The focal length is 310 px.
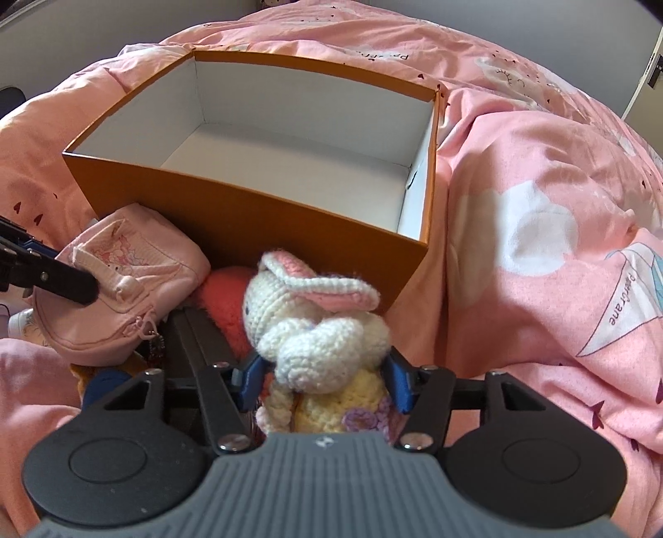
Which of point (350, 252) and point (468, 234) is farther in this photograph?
point (468, 234)

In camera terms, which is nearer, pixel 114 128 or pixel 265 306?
pixel 265 306

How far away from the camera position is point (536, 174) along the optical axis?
0.203 m

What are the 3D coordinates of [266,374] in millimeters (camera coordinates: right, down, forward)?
(-23, 37, 118)

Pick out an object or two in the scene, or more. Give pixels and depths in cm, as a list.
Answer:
- crocheted white bunny (315, 327): 12.2 cm
- black case (194, 343): 16.7 cm

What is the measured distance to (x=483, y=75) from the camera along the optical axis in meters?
0.522

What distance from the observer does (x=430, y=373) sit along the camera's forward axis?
0.093 m

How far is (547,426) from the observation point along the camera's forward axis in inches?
2.05

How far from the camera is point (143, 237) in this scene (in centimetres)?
18.7

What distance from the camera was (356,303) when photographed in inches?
5.07

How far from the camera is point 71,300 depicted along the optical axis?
0.129m

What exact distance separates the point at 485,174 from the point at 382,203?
0.114m

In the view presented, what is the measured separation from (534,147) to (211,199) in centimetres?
28.3

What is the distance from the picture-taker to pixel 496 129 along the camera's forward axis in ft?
0.963

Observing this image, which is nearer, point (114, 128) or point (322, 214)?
point (322, 214)

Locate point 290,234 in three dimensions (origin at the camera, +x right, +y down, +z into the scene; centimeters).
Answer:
(-2.1, -2.8, 18.7)

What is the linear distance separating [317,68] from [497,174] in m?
0.212

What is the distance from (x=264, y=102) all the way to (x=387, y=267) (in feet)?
0.917
